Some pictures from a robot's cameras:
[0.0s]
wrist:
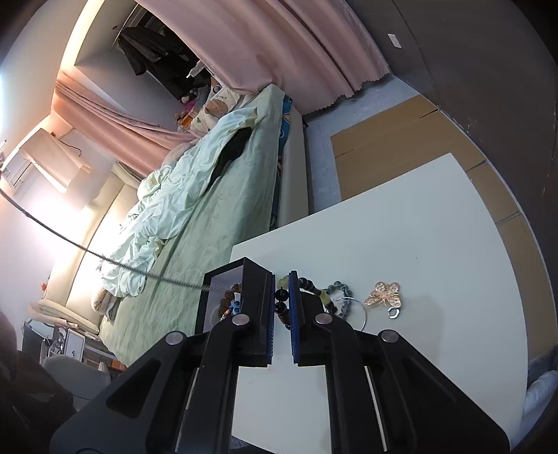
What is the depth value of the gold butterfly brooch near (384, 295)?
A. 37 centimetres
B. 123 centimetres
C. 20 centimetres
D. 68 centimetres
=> C
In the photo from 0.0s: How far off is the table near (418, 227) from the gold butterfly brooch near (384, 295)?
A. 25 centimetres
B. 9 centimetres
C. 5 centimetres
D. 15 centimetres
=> B
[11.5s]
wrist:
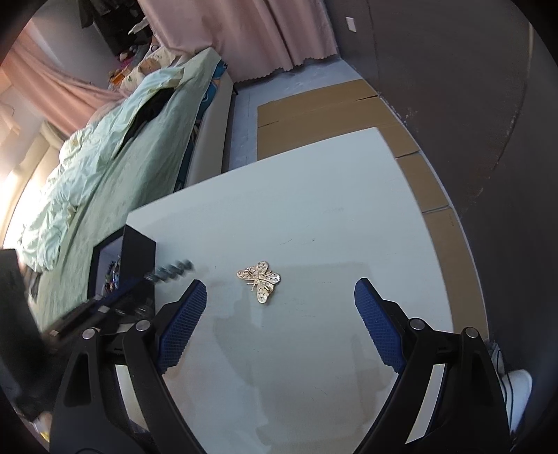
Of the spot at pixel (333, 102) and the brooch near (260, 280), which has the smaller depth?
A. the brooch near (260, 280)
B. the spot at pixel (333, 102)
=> A
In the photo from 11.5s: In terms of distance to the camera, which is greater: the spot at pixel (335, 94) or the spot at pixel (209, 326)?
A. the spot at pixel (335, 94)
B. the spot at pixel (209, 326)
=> A
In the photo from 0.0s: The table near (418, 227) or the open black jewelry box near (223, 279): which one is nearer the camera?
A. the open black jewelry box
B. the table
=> B
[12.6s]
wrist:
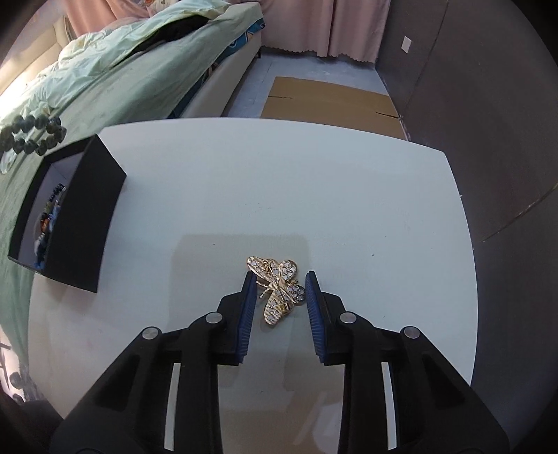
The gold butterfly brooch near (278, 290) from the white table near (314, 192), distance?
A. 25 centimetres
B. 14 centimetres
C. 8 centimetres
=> C
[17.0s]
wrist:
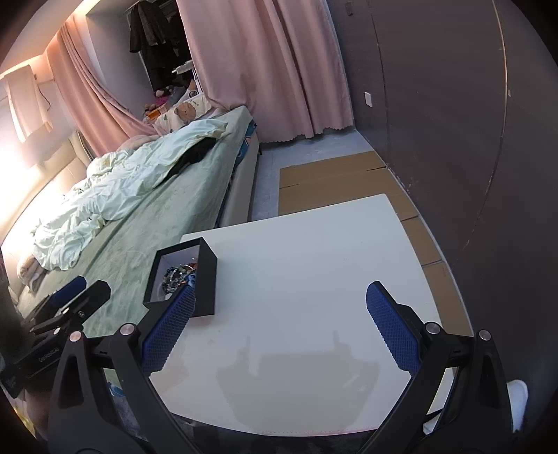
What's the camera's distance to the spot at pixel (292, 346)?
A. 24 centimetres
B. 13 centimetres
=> A
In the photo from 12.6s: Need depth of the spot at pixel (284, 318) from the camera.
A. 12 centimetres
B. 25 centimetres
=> A
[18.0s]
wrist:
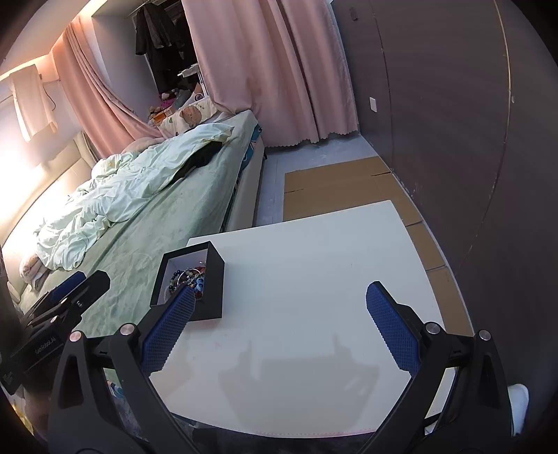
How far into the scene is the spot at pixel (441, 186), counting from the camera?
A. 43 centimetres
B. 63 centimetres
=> B
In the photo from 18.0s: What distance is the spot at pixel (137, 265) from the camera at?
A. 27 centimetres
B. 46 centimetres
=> B
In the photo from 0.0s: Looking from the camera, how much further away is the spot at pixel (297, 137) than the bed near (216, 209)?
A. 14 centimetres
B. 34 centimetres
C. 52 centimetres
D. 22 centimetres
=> C
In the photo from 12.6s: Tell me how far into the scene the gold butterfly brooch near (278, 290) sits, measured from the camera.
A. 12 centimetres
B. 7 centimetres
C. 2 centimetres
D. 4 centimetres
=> A
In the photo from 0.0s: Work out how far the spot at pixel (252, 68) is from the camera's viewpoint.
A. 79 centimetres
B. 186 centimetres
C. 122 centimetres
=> C
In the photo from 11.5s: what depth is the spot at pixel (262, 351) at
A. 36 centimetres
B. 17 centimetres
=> B
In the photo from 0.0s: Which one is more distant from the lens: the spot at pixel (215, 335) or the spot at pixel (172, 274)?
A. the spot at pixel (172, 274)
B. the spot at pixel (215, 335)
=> A
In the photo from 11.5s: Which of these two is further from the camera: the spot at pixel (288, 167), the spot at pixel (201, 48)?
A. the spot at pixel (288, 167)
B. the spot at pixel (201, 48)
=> B
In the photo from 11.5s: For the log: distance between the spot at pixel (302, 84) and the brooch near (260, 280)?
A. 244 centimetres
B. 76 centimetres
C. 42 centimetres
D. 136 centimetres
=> D
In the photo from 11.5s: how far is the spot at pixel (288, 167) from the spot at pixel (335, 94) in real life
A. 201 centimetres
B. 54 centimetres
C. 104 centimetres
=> C
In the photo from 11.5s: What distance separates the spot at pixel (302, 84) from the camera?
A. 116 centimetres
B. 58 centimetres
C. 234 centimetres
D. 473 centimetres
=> A
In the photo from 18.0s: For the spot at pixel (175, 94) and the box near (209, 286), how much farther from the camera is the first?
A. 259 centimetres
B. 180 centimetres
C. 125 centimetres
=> B
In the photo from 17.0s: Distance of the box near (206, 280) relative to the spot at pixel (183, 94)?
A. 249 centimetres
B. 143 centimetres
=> A
